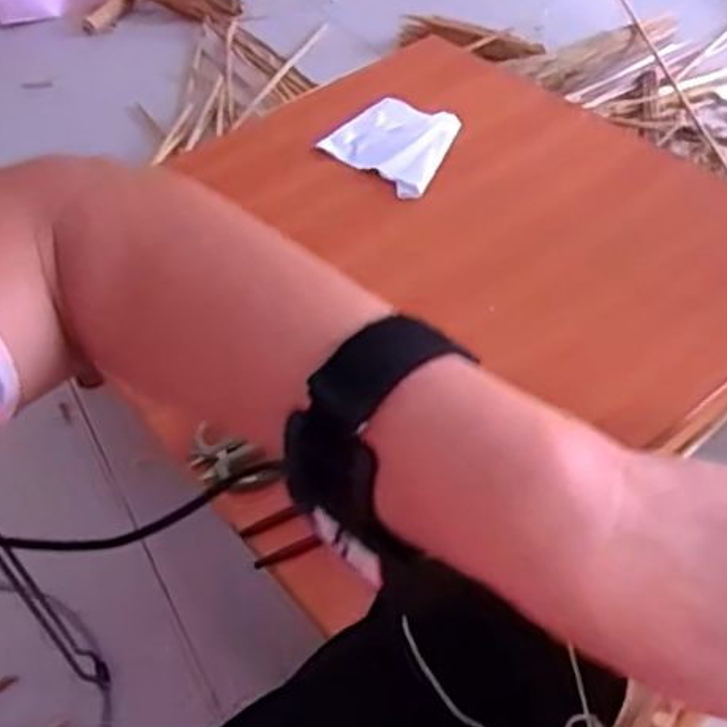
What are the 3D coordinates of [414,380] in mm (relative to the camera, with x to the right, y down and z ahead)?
(16, 5, 289)

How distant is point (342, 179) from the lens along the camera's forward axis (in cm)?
116.0

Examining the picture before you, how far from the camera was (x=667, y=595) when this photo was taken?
276mm

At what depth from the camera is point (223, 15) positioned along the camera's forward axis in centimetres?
213.3

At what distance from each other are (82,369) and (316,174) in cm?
86.5

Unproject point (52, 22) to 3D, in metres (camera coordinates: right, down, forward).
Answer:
(-0.743, -0.815, 2.164)

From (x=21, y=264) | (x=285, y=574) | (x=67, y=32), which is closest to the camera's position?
(x=21, y=264)

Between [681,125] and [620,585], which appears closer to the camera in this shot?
[620,585]

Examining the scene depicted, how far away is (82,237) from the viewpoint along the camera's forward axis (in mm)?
327

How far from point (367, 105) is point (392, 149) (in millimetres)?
130

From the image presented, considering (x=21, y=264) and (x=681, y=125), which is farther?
(x=681, y=125)

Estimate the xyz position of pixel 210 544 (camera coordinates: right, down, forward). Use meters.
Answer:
(-0.166, 0.197, 0.991)

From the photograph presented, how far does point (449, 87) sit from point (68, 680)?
945mm

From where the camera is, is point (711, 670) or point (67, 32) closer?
point (711, 670)

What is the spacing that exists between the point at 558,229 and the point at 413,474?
2.701ft

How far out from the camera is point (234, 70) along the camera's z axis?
2.004 meters

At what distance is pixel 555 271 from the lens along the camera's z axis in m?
1.001

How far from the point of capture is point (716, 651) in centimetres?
28.2

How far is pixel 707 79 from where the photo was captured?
171.0 cm

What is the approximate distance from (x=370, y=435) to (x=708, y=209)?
0.884 metres

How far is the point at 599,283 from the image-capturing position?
0.977 metres

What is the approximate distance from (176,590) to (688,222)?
2.295 ft

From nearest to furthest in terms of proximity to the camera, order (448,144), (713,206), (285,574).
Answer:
(285,574) → (713,206) → (448,144)
